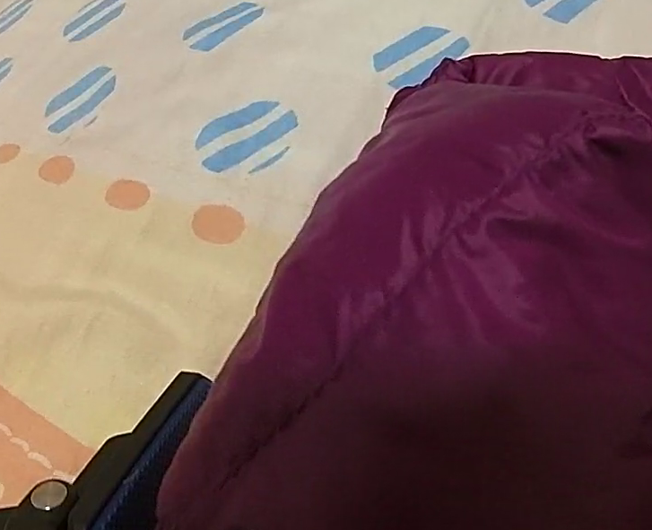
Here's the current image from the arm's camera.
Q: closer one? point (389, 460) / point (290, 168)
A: point (389, 460)
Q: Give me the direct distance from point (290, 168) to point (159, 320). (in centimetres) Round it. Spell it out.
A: five centimetres
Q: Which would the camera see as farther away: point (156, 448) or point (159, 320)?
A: point (159, 320)
